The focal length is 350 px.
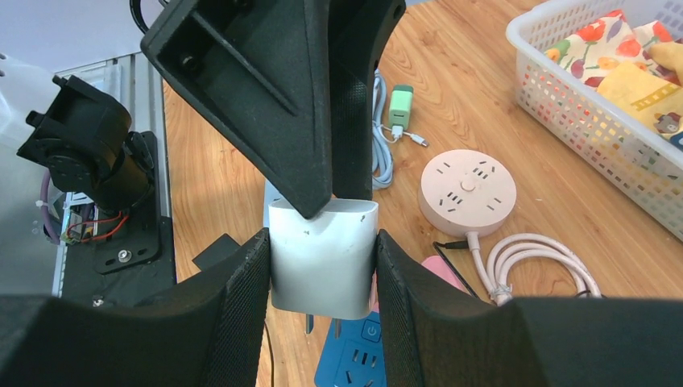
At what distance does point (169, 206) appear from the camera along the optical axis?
423 millimetres

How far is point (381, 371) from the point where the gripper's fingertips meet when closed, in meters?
0.134

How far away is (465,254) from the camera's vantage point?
0.363m

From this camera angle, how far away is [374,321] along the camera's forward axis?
24.2cm

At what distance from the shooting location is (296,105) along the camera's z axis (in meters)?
0.121

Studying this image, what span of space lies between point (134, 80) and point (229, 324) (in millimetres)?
605

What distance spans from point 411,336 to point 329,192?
0.060 meters

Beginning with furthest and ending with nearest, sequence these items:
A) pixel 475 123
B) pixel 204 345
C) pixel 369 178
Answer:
pixel 475 123, pixel 369 178, pixel 204 345

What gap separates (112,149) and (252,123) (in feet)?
0.914

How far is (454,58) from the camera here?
534 mm

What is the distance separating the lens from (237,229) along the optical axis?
39.9 cm

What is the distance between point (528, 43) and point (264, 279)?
0.447 m

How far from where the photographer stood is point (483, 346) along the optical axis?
4.3cm

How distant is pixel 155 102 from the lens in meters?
0.527

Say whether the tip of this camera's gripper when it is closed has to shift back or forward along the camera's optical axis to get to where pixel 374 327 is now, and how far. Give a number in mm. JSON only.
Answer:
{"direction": "forward", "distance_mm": 91}

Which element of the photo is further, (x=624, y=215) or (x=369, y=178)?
(x=624, y=215)

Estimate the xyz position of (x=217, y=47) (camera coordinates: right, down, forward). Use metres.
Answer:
(-0.045, -0.054, 0.129)

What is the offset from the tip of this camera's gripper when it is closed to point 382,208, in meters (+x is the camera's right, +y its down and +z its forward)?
(0.057, 0.000, 0.251)

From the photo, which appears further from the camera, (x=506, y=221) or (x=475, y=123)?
(x=475, y=123)

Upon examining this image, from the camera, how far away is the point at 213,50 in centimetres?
12.9

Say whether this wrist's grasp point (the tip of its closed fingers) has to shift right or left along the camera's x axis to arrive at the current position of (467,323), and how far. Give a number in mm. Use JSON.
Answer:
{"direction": "right", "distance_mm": 23}

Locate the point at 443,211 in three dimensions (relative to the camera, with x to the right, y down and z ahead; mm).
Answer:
(109, 21, 360)

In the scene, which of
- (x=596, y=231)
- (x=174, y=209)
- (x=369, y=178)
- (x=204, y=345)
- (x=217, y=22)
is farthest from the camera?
(x=174, y=209)

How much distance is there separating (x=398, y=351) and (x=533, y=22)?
455mm

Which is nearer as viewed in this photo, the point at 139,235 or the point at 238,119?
the point at 238,119

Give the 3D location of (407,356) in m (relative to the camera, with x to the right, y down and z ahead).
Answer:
(0.015, 0.036, 0.075)
